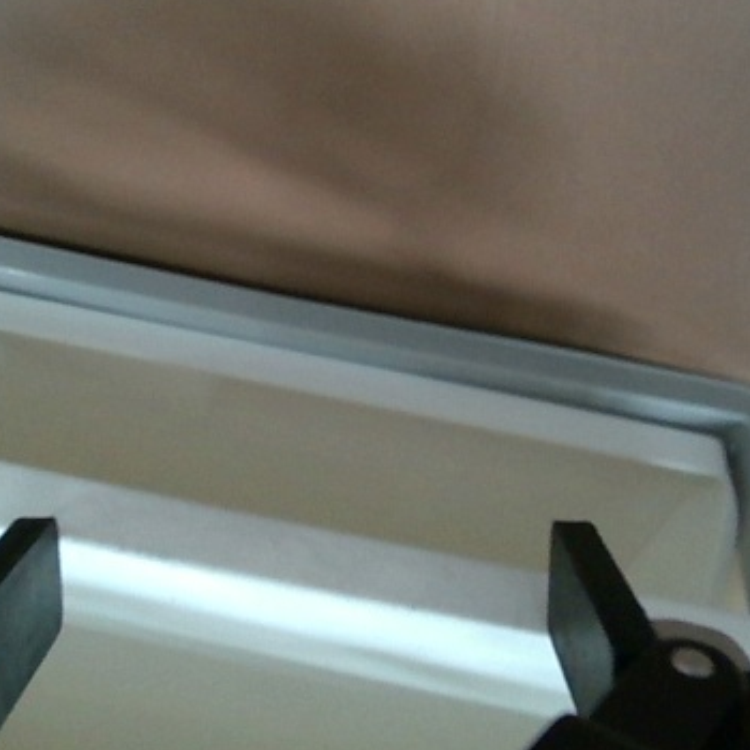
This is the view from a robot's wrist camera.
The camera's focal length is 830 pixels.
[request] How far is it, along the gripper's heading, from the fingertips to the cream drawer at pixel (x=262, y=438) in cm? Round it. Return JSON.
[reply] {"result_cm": 7}
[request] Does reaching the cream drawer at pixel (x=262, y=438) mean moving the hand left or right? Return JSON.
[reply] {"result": "left"}
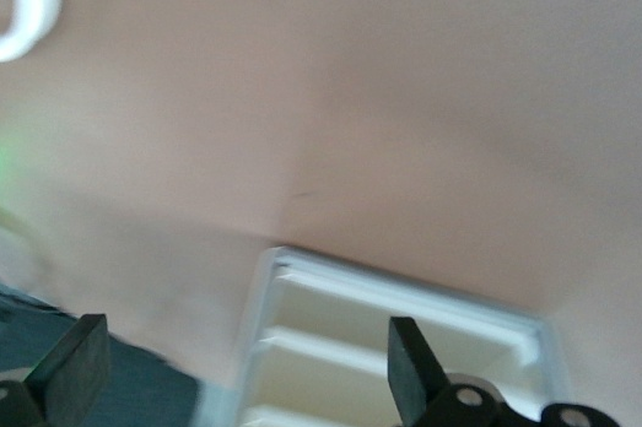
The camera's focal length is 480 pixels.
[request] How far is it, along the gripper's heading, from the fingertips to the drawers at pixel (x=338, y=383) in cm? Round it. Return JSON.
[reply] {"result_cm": 23}
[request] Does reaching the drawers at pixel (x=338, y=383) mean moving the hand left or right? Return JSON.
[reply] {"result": "right"}
